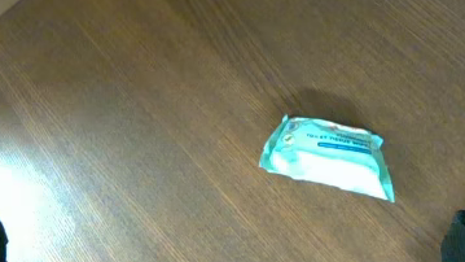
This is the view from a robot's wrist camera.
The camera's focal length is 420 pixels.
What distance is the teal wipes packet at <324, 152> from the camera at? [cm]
39.0
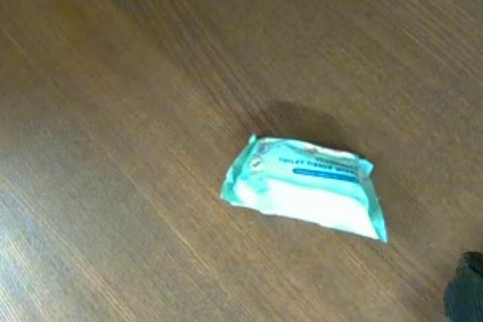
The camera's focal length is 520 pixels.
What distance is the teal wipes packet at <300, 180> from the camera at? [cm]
39.0
